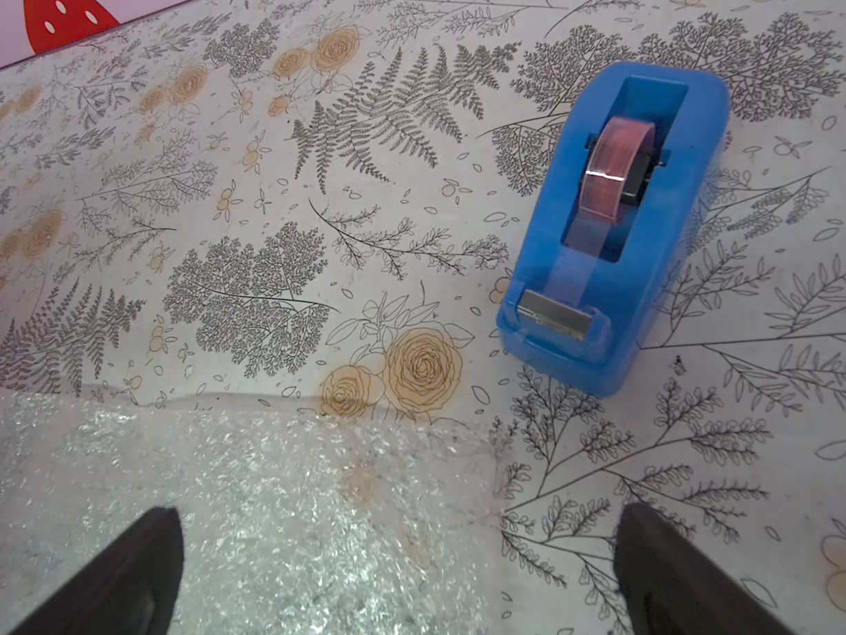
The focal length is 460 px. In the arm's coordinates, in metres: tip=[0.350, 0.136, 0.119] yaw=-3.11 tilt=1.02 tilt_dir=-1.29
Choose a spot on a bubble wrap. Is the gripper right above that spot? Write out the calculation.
Bubble wrap: at (340, 520)
Going straight down, the gripper lands at: (496, 546)
Error right in the image ≈ -0.069 m
Error up in the image ≈ 0.008 m
Image right, in the arm's axes = (cos(yaw), sin(yaw)) = (cos(-3.11), sin(-3.11)) = (-1.000, -0.032)
Image up, in the arm's axes = (-sin(yaw), cos(yaw)) = (0.032, -1.000)
Move = error right × image right + error up × image up = -0.069 × (-1.000, -0.032) + 0.008 × (0.032, -1.000) = (0.069, -0.006) m
New position = tip + move = (0.350, 0.136) + (0.069, -0.006) = (0.419, 0.130) m
Distance to move = √(0.069² + (-0.006)²) = 0.069 m
Lined up (within 0.02 m)? 0.069 ≥ 0.02, so no
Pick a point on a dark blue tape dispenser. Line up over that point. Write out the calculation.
Dark blue tape dispenser: at (570, 288)
Going straight down, the gripper lands at: (496, 546)
Error right in the image ≈ 0.044 m
Error up in the image ≈ 0.080 m
Image right, in the arm's axes = (cos(yaw), sin(yaw)) = (cos(-3.11), sin(-3.11)) = (-1.000, -0.032)
Image up, in the arm's axes = (-sin(yaw), cos(yaw)) = (0.032, -1.000)
Move = error right × image right + error up × image up = 0.044 × (-1.000, -0.032) + 0.080 × (0.032, -1.000) = (-0.041, -0.081) m
New position = tip + move = (0.350, 0.136) + (-0.041, -0.081) = (0.309, 0.055) m
Distance to move = √((-0.041)² + (-0.081)²) = 0.091 m
Already lined up (within 0.02 m)? 0.091 ≥ 0.02, so no
